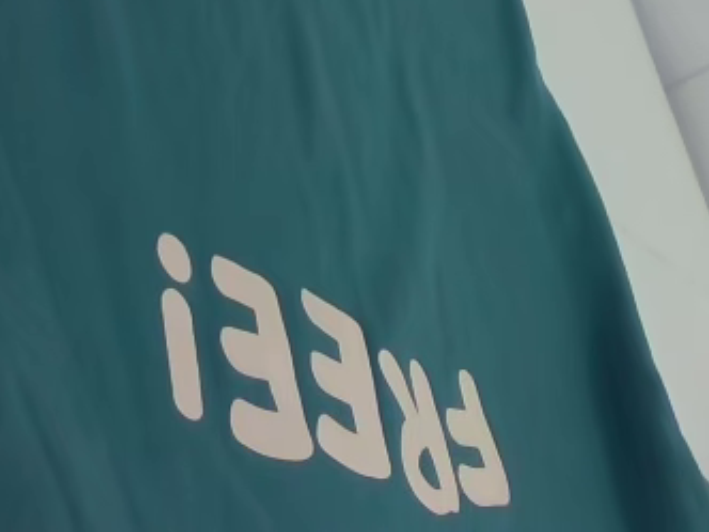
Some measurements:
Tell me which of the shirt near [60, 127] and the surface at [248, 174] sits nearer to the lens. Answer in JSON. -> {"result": "shirt near [60, 127]"}
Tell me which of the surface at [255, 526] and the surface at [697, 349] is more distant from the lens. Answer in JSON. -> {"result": "surface at [697, 349]"}
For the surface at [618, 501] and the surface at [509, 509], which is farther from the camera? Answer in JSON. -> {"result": "surface at [618, 501]"}
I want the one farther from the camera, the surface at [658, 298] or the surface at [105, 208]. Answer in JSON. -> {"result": "surface at [658, 298]"}
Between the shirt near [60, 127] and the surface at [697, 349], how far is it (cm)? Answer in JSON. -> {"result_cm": 51.6}
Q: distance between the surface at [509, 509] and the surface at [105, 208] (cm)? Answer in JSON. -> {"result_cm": 19.0}
